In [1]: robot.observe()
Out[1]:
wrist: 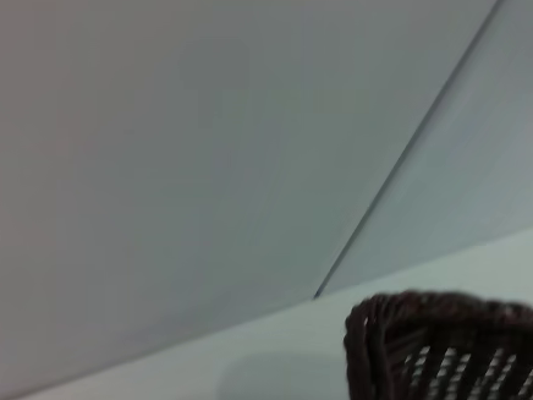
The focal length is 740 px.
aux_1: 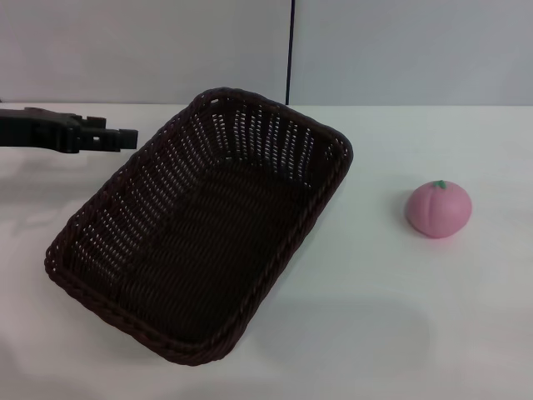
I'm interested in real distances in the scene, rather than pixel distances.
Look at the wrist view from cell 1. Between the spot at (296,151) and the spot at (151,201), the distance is 0.070 meters.
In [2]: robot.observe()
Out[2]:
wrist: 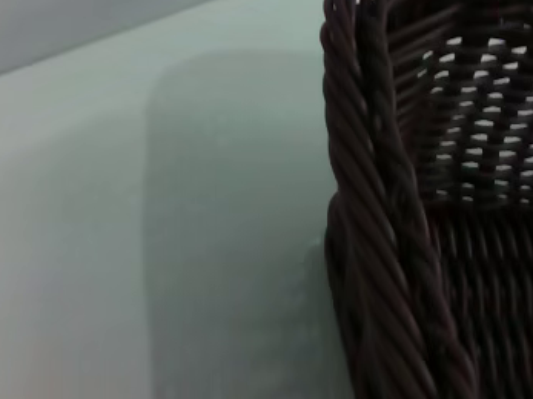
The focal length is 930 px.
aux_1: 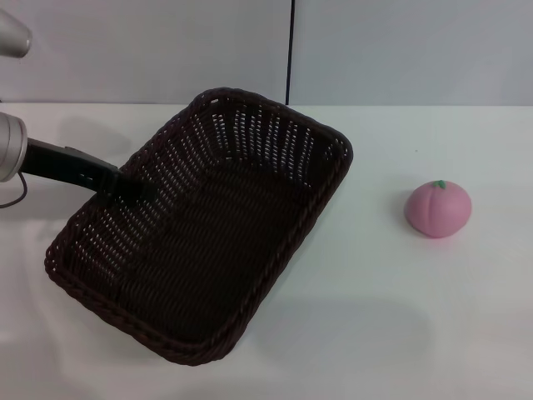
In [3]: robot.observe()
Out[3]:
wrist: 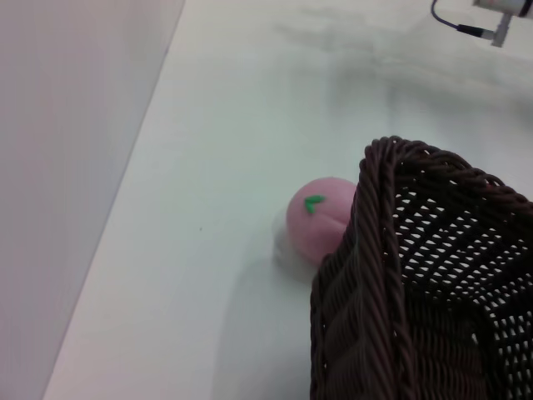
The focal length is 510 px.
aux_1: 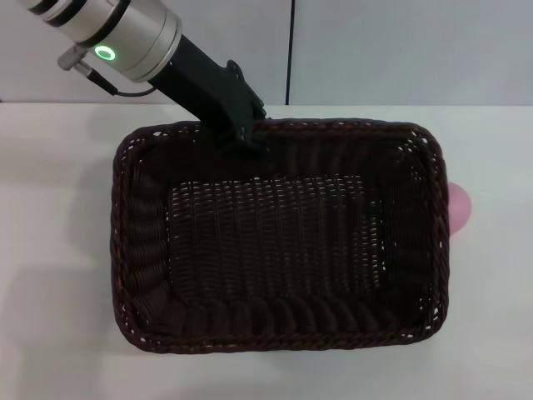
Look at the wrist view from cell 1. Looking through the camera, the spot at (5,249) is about 0.261 meters away.
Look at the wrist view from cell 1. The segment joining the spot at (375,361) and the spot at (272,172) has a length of 0.092 meters.
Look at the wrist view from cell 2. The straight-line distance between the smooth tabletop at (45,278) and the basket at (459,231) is 0.157 meters.
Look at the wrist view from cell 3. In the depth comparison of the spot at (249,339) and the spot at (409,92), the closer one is the spot at (249,339).
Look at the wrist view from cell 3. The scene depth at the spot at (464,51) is 0.630 meters.
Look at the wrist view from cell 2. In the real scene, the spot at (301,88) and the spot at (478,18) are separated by 0.090 meters, point to point.
